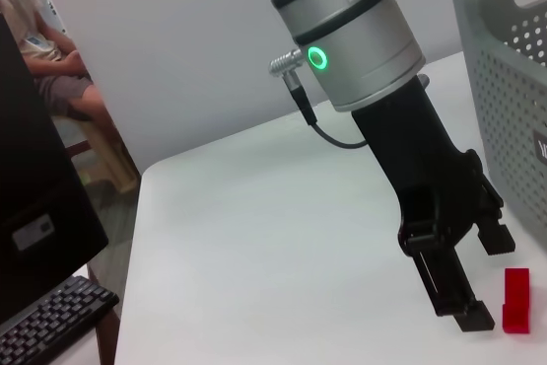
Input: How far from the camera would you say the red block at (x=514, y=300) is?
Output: Somewhere near 38.6 centimetres.
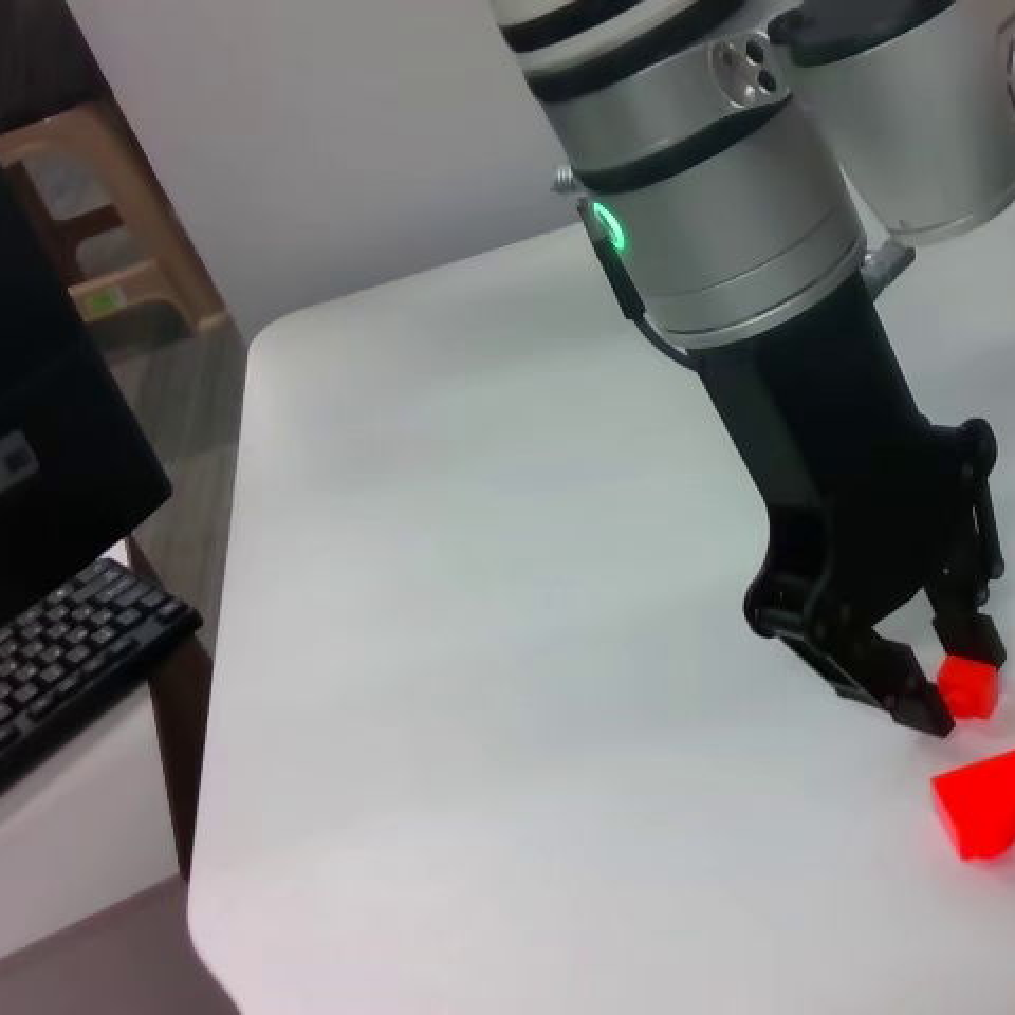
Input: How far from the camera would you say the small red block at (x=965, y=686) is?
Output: Somewhere near 38.5 centimetres.
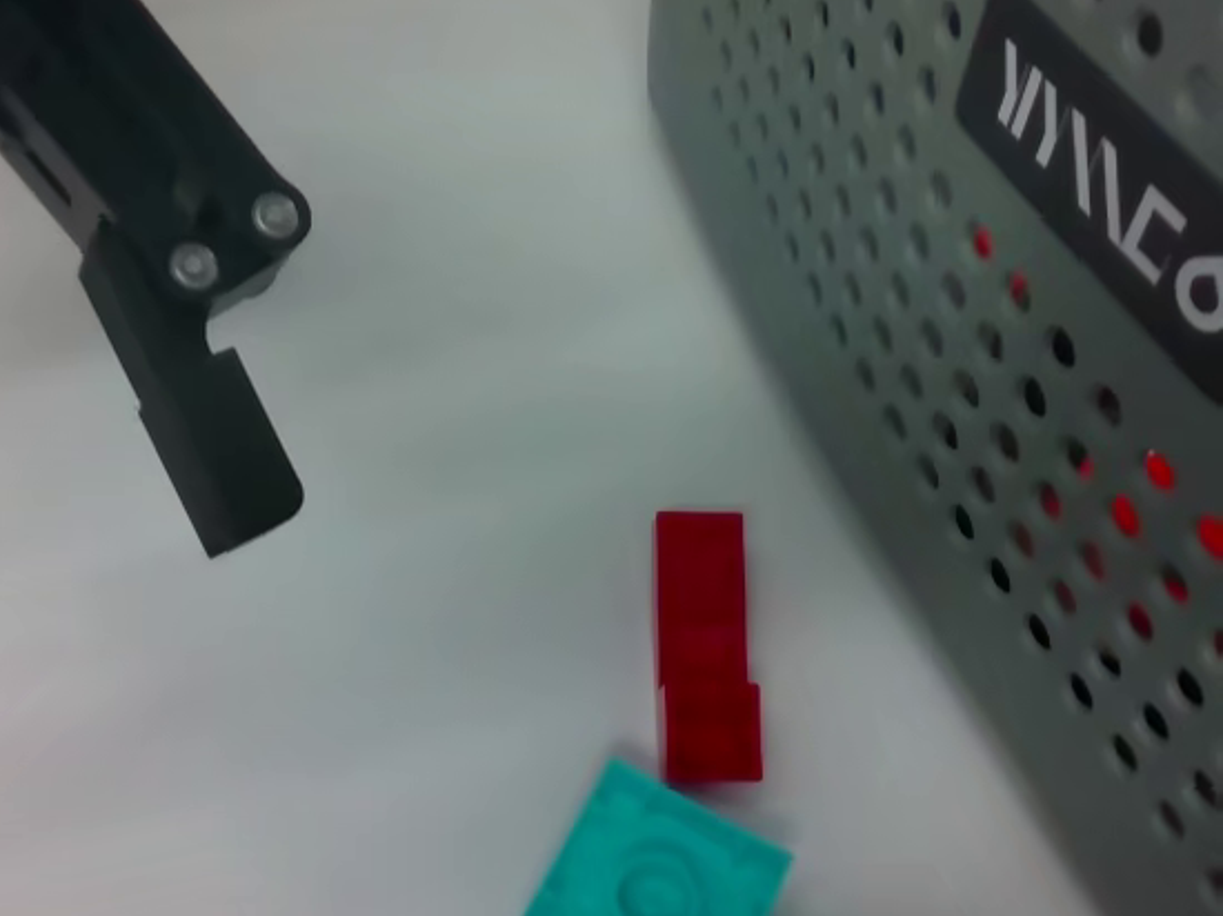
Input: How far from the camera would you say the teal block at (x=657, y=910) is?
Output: Somewhere near 20.3 centimetres.
